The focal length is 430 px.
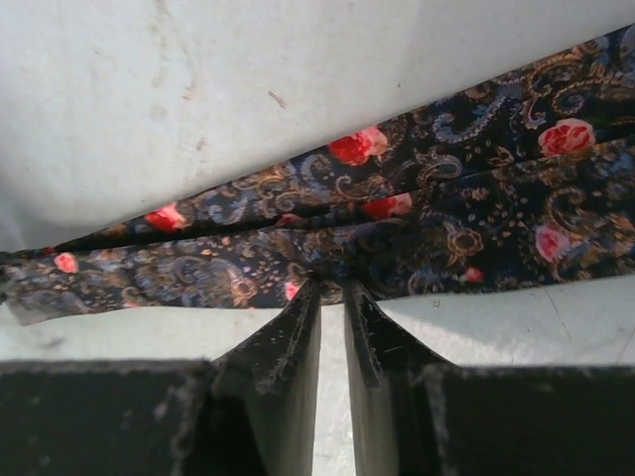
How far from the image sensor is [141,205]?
0.603 feet

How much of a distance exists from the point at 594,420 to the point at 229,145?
14.1 cm

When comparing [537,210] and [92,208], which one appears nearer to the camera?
[537,210]

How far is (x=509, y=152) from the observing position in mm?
111

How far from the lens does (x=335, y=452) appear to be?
0.605ft

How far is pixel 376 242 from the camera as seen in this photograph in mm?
132

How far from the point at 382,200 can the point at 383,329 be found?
0.047 m

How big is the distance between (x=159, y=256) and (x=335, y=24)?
4.33 inches

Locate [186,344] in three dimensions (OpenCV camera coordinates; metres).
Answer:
(-0.062, 0.050, 0.203)

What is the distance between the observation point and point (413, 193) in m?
0.126

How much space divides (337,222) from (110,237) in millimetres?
109

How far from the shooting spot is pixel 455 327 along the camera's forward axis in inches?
5.49

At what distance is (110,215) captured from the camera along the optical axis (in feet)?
0.639

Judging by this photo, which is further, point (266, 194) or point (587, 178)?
point (266, 194)

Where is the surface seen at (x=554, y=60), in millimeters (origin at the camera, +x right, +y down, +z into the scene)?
(57, -43, 101)

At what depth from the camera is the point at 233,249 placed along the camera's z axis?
158mm

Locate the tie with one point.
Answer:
(464,218)

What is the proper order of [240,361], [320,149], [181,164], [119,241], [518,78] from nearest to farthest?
[240,361] < [518,78] < [320,149] < [181,164] < [119,241]
